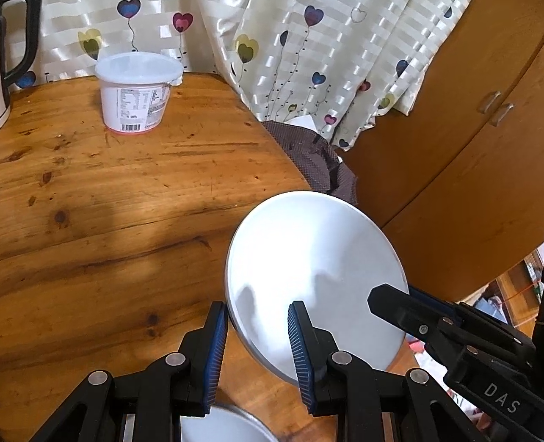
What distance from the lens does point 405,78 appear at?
2.225 ft

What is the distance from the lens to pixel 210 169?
1.042 ft

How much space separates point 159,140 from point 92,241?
173mm

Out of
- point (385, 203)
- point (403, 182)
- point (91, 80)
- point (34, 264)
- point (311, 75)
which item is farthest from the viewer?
point (385, 203)

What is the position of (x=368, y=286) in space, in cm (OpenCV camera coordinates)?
(6.6, 4.3, 16.5)

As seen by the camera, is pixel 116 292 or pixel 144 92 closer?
pixel 116 292

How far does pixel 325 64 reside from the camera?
70.5cm

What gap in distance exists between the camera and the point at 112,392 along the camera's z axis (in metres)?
0.055

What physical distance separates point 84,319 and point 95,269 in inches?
1.82

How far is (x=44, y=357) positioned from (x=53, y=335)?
21 mm

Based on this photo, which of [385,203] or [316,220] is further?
[385,203]

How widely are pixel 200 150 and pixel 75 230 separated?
19.4cm

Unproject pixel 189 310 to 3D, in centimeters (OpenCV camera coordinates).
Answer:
(-7.0, 7.5, 20.3)

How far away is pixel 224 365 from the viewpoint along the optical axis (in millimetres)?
186

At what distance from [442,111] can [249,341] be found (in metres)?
0.914

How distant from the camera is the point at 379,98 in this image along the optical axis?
73.1cm

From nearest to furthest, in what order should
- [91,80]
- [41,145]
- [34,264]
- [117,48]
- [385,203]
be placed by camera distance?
[34,264] < [41,145] < [91,80] < [117,48] < [385,203]

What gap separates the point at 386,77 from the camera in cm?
67.7

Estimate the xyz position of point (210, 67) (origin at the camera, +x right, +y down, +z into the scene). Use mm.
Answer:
(-139, -371, 535)

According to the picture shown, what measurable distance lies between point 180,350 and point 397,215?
957mm

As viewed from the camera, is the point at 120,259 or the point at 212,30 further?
the point at 212,30

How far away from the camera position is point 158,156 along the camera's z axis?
0.970 ft

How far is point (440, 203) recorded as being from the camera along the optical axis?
75.2 cm
